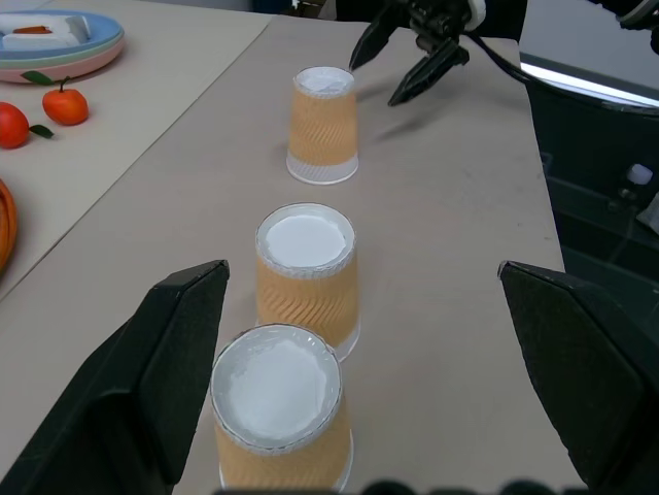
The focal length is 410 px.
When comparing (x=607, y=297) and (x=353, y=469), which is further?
(x=353, y=469)

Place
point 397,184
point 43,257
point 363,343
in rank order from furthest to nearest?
point 397,184 > point 43,257 > point 363,343

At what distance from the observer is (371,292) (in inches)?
11.19

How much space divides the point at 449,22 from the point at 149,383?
0.421m

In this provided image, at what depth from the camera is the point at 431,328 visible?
0.265m

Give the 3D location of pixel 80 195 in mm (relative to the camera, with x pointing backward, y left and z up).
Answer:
(-347, 216, 47)

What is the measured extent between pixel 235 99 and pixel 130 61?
0.620ft

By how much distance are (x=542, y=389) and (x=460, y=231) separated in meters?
0.258

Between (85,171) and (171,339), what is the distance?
37.3cm

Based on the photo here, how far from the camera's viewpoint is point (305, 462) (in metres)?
0.150

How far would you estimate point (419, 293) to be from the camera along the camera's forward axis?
285 millimetres

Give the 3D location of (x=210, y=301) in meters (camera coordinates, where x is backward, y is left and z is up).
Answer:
(-0.091, 0.027, -0.012)

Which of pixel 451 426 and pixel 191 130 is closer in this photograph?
pixel 451 426

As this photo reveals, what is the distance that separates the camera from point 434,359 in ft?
0.817

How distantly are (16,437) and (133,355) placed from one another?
217 mm

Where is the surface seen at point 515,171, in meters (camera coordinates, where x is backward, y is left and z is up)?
(-0.391, -0.180, 0.075)

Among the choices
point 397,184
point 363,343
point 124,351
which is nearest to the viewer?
point 124,351

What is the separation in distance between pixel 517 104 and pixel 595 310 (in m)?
0.485

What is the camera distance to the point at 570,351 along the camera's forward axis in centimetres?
7.5

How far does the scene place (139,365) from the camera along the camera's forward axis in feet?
0.198

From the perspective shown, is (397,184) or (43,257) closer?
(43,257)

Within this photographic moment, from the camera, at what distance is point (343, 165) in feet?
1.193

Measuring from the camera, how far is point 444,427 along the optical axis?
0.720 ft
